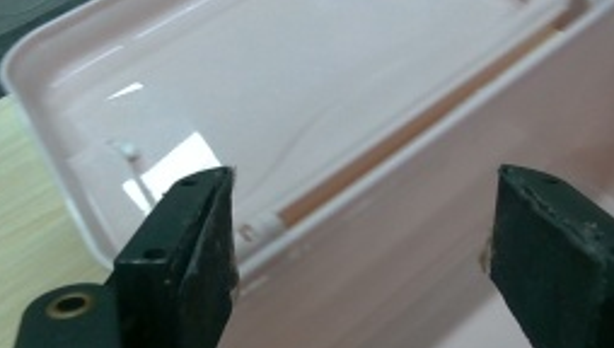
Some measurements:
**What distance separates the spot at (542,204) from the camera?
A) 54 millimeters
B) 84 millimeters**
B

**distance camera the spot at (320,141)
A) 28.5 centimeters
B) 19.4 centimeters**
B

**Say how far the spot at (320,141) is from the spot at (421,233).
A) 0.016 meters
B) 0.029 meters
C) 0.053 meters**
C

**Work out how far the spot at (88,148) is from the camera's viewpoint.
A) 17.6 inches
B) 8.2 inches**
B

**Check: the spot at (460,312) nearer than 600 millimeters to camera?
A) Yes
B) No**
A

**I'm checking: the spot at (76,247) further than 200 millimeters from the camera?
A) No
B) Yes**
B

